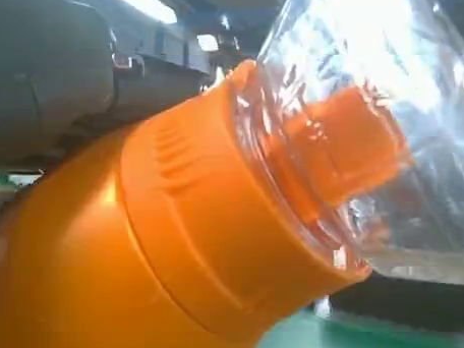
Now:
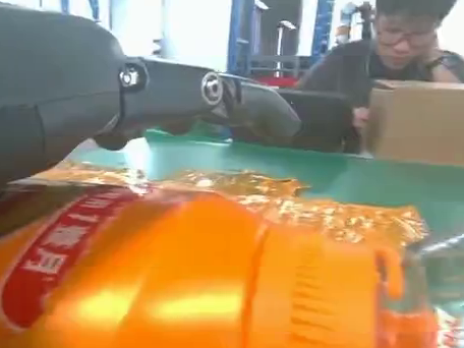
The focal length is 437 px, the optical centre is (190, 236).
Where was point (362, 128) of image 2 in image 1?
out of view
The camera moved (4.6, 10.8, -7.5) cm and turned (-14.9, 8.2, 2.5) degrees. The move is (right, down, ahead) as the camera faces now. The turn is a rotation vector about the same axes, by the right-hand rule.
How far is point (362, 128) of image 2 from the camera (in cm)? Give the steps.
In image 1: out of view, so can't triangulate
Depth by eye ≈ 77.0 cm
